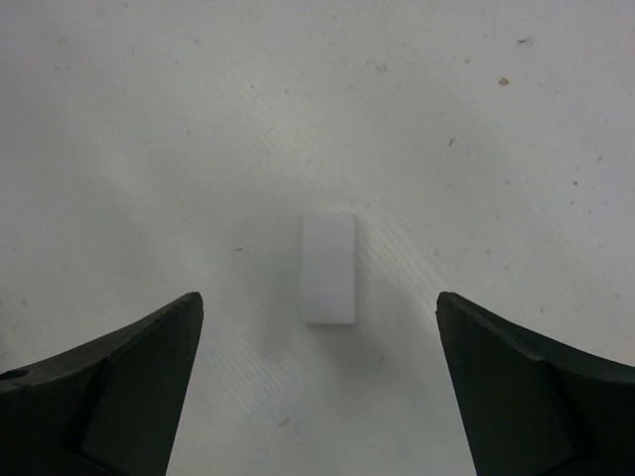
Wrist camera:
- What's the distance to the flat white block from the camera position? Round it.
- The camera is 0.21 metres from the flat white block.
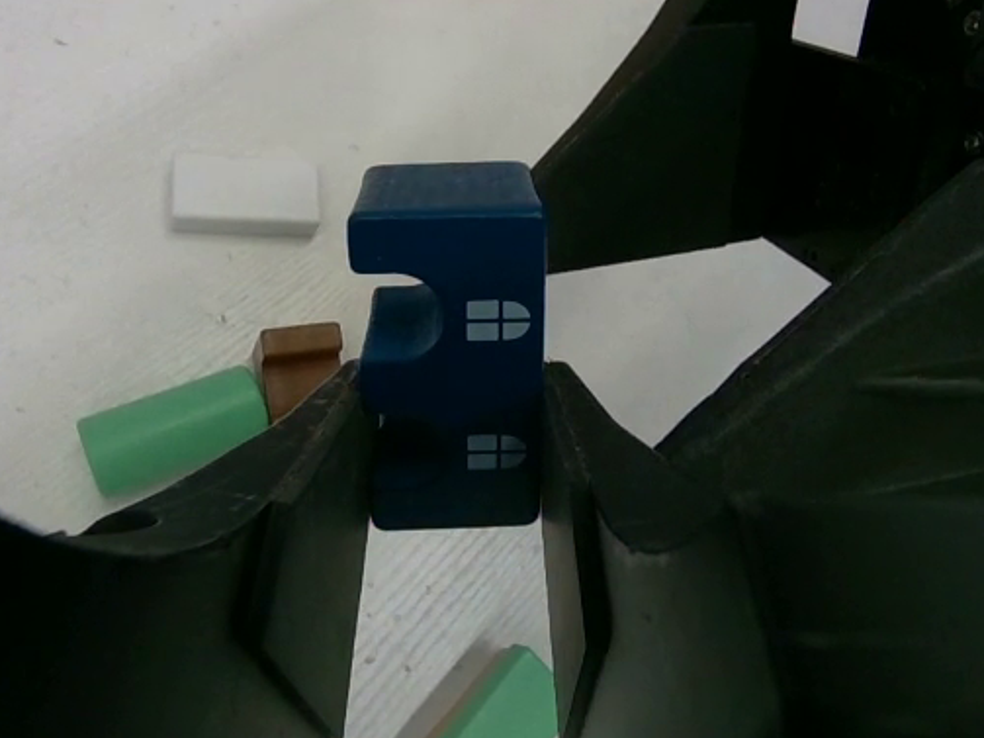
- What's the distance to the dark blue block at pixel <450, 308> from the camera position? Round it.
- The camera is 0.12 metres from the dark blue block at pixel <450, 308>.
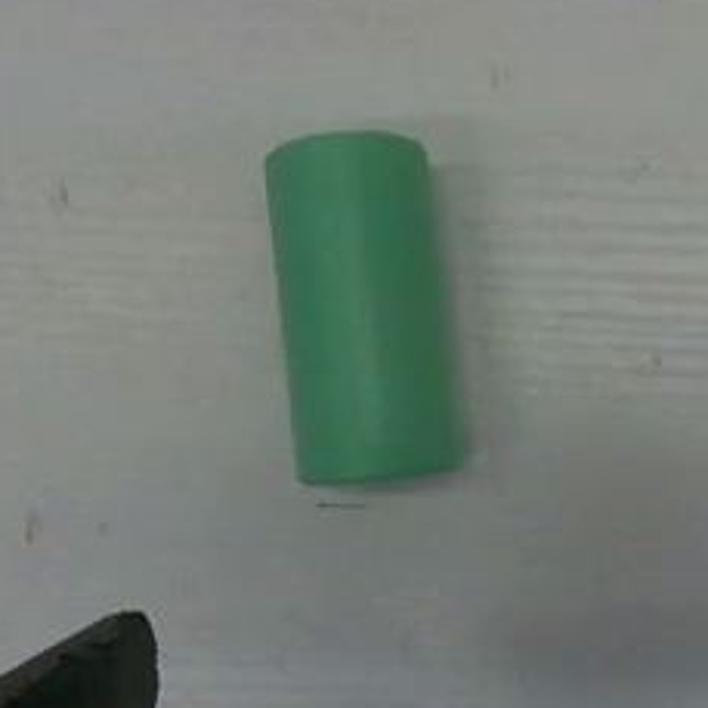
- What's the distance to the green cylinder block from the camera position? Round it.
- The camera is 0.21 metres from the green cylinder block.
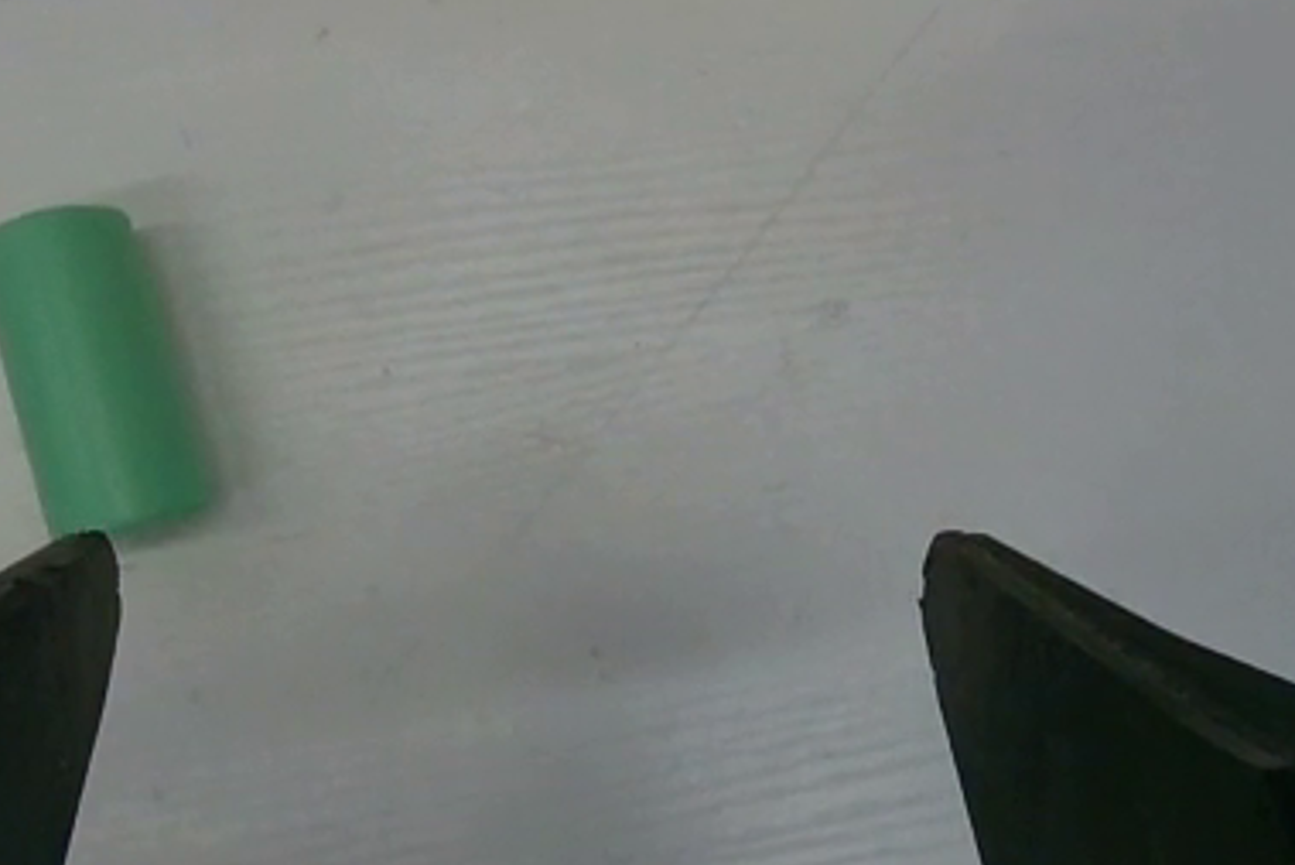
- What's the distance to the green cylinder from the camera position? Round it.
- The camera is 0.24 metres from the green cylinder.
